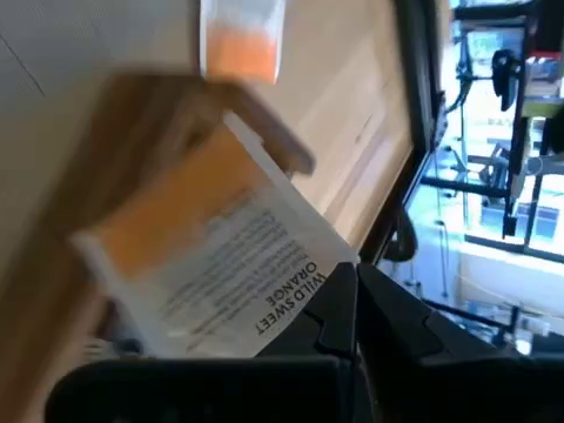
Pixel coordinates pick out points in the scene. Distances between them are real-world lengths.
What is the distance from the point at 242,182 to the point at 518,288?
433.5 cm

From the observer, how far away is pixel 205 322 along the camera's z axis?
0.449 feet

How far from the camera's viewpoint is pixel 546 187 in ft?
10.737

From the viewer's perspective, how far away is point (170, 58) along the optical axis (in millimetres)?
188

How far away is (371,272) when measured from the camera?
0.314 ft

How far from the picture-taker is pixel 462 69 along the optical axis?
10.730 feet

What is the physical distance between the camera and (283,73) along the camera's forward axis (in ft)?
0.838

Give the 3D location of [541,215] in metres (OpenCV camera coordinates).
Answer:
(2.490, 0.039, 3.413)

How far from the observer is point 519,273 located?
3.667 meters

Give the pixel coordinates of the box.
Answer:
(153,112)

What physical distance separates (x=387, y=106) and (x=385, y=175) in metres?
0.079

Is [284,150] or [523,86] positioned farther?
[523,86]

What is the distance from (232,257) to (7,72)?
99 millimetres

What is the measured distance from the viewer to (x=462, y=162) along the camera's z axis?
3.599 metres

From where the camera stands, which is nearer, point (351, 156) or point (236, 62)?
point (236, 62)

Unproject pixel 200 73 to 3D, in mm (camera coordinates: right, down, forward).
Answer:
(-42, -72, 203)

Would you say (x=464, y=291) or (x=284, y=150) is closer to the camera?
(x=284, y=150)

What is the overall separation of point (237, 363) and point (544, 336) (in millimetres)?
3643
